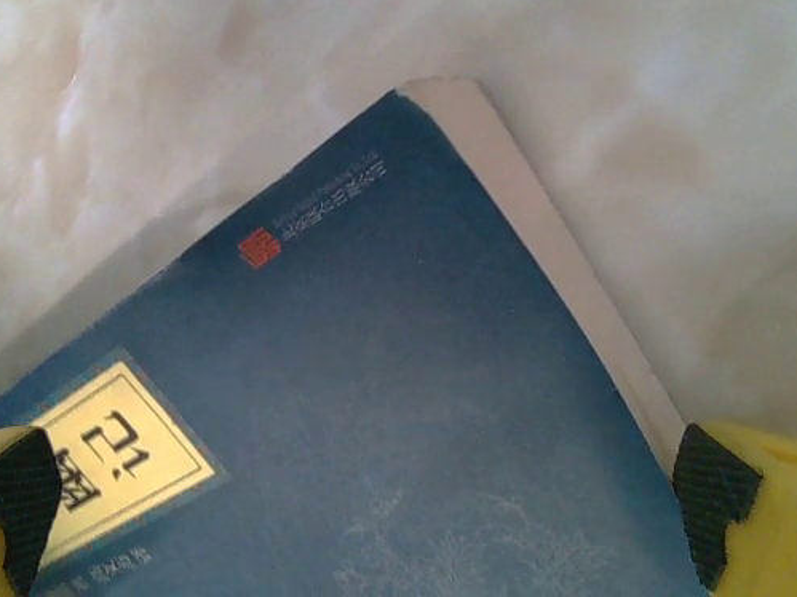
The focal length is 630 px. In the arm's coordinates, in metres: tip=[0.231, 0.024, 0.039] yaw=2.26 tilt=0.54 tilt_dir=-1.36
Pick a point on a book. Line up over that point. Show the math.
Book: pixel (384, 388)
Going straight down, the gripper lands at: (402, 417)
Error right in the picture ≈ -0.003 m
Error up in the picture ≈ 0.005 m
Picture right, in the arm's axes = (cos(yaw), sin(yaw)) = (cos(2.26), sin(2.26)) = (-0.636, 0.772)
Picture up, in the arm's axes = (-sin(yaw), cos(yaw)) = (-0.772, -0.636)
Move = error right × picture right + error up × picture up = -0.003 × (-0.636, 0.772) + 0.005 × (-0.772, -0.636) = (-0.002, -0.005) m
Goal = tip + move = (0.231, 0.024) + (-0.002, -0.005) = (0.229, 0.019) m
Length of the move = √((-0.002)² + (-0.005)²) = 0.005 m
Lined up before the move (within 0.02 m)? 0.005 < 0.02, so yes
